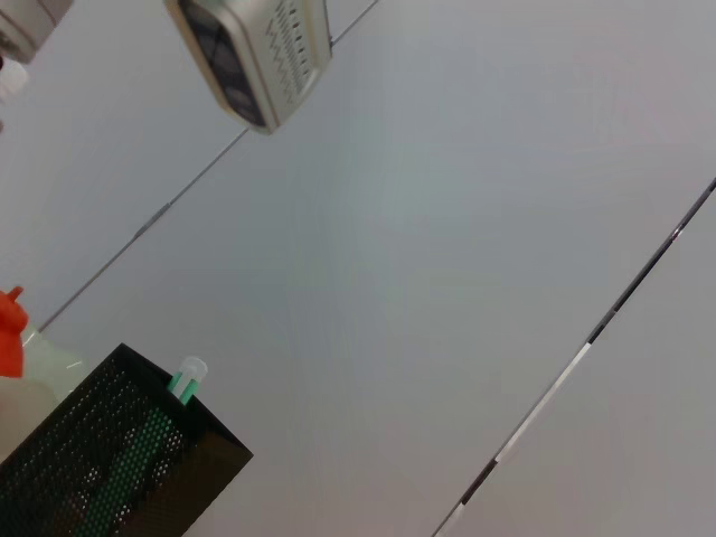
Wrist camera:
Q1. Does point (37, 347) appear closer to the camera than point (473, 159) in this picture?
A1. yes

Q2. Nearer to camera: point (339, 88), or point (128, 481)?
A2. point (128, 481)

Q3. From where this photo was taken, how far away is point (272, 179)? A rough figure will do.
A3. around 0.68 metres

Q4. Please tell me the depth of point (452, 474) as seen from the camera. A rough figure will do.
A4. around 0.54 metres

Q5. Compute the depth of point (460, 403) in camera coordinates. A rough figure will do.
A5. around 0.56 metres

